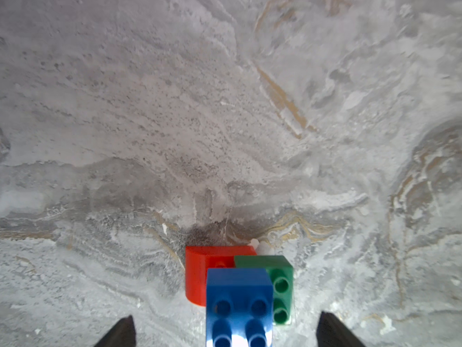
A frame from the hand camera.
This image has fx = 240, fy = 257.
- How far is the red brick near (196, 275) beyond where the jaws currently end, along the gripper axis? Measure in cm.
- around 4.5 cm
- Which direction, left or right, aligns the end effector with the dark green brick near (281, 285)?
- right
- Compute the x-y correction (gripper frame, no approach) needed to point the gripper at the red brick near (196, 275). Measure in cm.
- 1.8 cm left, 2.1 cm down
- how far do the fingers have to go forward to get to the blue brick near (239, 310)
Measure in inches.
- around 0.5 in
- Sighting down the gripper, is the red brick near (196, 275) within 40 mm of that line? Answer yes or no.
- yes
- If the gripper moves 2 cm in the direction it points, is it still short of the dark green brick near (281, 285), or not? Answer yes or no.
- yes
